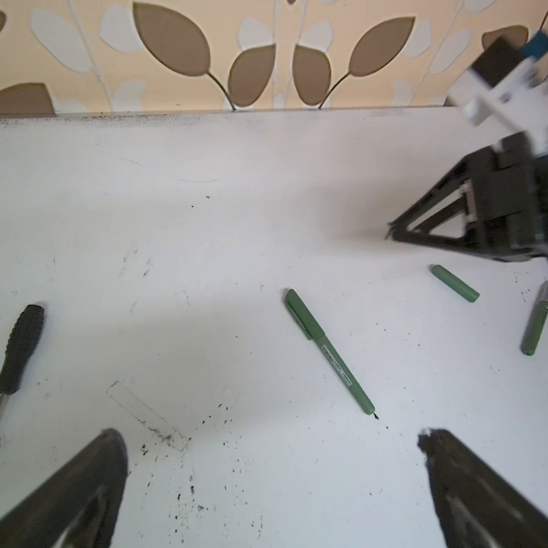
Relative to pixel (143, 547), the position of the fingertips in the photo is higher.
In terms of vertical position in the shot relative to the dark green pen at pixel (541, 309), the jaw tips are further down.
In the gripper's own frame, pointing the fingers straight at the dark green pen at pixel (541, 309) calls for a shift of 12.6 inches right and 4.4 inches down.
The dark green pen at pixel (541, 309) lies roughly 16.4 inches from the fingertips.
